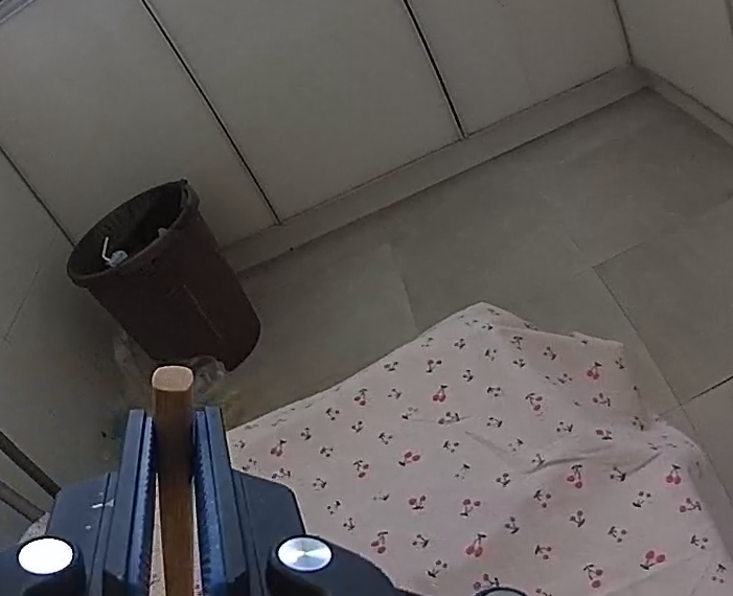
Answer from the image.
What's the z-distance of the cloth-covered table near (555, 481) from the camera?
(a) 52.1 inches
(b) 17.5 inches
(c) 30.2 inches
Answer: (b) 17.5 inches
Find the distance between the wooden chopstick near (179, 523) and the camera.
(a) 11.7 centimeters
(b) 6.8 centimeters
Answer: (a) 11.7 centimeters
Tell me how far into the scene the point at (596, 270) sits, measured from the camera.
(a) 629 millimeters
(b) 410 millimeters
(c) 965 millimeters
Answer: (c) 965 millimeters
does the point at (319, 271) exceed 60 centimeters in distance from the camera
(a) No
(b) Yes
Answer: (b) Yes
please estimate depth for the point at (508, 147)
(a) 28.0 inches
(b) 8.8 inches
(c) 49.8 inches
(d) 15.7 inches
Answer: (c) 49.8 inches
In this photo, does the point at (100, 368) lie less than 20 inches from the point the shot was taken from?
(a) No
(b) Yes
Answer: (a) No
